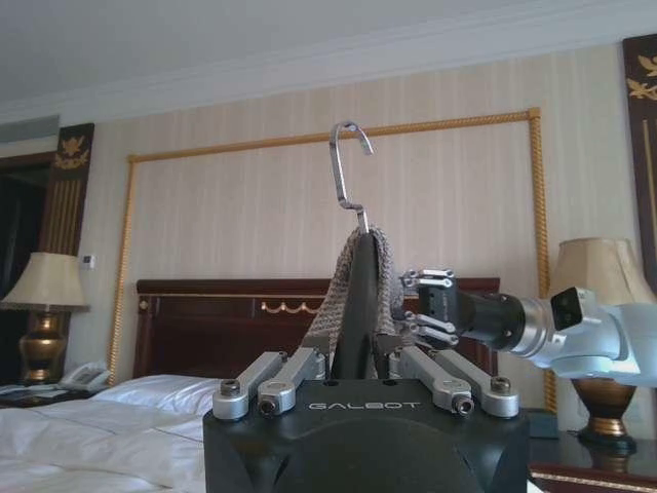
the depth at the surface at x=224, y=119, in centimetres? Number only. 241.9
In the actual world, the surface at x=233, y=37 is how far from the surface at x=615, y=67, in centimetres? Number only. 191.1
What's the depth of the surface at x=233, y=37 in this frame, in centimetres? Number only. 222.1
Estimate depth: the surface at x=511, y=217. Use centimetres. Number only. 186.3
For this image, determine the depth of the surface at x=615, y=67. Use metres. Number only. 1.839
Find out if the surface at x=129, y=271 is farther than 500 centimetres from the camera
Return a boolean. False
